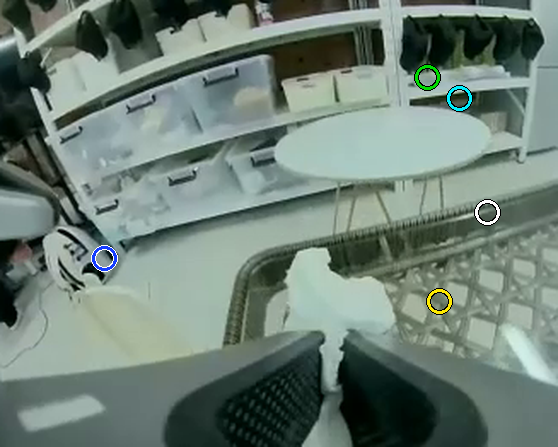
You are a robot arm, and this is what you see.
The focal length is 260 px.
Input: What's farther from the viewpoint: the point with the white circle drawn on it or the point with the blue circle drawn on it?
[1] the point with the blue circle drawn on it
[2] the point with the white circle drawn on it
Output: [1]
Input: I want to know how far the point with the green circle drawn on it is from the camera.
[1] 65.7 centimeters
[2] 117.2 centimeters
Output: [2]
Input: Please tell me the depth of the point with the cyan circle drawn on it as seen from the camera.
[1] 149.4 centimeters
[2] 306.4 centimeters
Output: [1]
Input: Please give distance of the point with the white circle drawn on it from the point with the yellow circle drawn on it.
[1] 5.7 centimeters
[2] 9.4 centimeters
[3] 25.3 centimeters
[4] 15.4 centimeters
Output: [4]
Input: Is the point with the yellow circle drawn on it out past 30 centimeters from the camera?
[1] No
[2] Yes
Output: [1]
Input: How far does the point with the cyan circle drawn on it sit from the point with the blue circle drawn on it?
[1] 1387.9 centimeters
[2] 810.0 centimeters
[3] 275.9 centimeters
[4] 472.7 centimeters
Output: [3]
